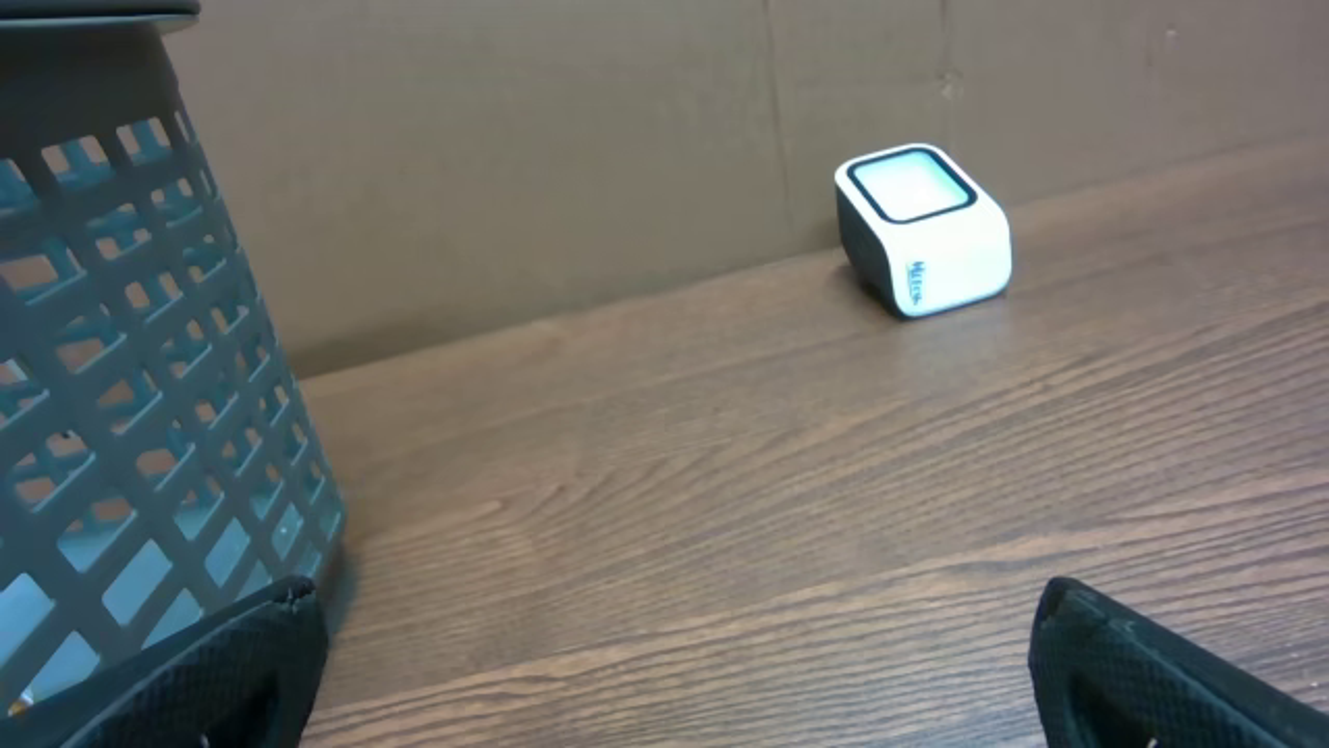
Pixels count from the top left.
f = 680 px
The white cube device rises 0.087 m from the table.
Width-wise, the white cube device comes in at 0.115 m.
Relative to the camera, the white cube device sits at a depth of 0.466 m.
